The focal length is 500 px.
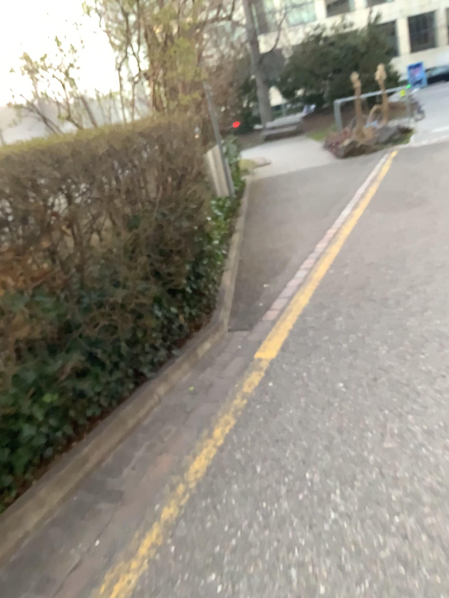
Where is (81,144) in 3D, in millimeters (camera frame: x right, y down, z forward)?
(-659, -689, 2352)

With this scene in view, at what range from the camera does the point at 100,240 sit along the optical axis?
2443 millimetres

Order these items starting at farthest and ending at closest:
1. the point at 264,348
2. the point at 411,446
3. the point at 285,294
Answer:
the point at 285,294, the point at 264,348, the point at 411,446

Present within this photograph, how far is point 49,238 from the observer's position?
86.3 inches

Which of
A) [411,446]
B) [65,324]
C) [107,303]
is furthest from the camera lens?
[107,303]

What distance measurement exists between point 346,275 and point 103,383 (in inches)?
92.1

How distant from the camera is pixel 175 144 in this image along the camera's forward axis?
3.13 meters

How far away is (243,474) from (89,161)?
62.2 inches

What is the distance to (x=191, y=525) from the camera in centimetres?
192

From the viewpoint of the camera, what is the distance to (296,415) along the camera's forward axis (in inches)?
96.0

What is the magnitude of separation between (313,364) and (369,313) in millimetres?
719

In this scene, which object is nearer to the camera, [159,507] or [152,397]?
[159,507]

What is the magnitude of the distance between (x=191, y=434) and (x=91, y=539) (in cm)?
69

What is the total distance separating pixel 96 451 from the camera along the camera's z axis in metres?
2.39

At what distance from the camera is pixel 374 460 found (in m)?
2.02

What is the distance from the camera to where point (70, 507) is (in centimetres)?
217

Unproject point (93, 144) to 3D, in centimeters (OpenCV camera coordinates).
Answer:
(-62, -70, 240)

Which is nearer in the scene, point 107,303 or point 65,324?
point 65,324

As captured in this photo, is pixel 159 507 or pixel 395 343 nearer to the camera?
pixel 159 507

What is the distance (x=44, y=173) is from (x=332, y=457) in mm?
1711

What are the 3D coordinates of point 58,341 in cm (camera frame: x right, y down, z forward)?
(-75, 22, 228)

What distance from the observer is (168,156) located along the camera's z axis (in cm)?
306

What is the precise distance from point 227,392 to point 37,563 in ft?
4.09
